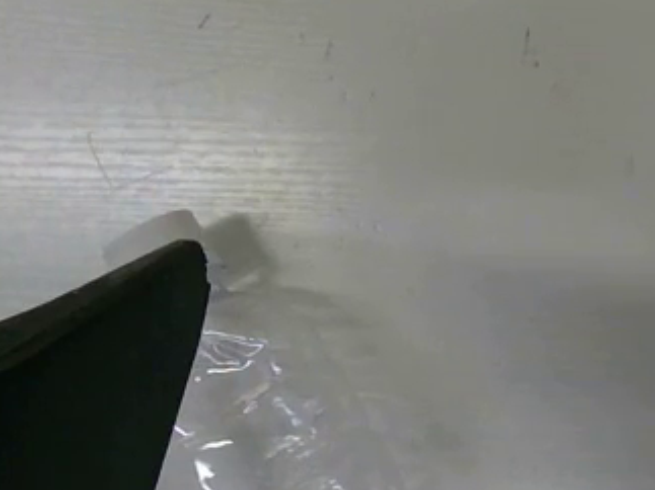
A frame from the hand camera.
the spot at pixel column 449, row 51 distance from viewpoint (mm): 271
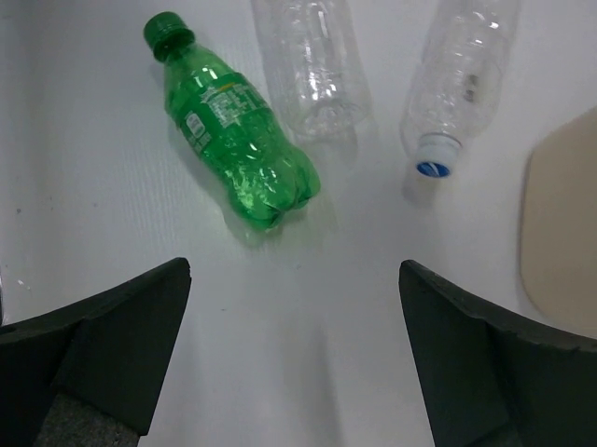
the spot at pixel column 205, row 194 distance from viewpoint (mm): 267
